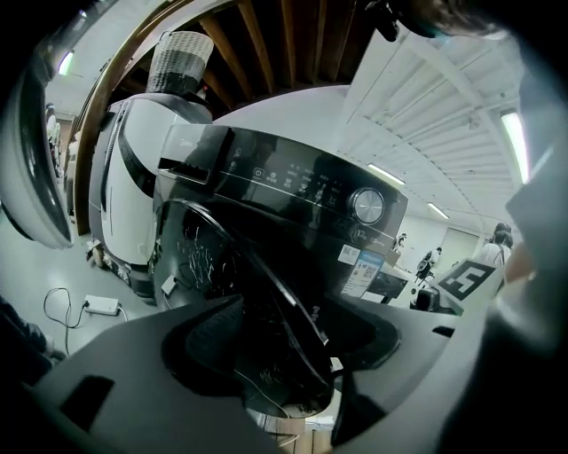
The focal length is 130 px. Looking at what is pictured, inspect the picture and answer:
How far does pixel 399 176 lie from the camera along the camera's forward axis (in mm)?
3087

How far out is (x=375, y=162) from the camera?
10.214ft

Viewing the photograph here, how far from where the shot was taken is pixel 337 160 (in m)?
0.21

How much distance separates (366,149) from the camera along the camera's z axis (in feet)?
8.86

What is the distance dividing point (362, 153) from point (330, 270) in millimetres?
3985

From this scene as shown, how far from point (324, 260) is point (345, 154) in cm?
427.4

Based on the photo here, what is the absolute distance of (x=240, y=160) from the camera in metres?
0.22

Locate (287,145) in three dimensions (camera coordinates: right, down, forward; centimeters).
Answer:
(0.5, -14.3, 20.8)

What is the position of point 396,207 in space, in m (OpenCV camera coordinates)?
(0.224, -0.043, 0.222)

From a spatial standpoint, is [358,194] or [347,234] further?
[347,234]

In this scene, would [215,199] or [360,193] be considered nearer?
[360,193]

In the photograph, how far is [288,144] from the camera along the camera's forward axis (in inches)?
8.16

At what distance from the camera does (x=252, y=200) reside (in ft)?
0.76

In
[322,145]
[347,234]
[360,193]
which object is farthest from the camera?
[322,145]

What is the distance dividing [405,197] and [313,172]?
0.667 ft

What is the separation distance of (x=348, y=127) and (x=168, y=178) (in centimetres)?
322.5

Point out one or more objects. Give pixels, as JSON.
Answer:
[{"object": "door", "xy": [206, 247]}]

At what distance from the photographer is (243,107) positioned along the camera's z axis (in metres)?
1.33
